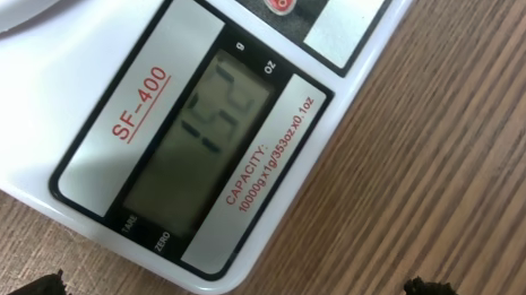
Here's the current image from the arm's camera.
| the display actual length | 5 cm |
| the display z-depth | 10 cm |
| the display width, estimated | 2 cm |
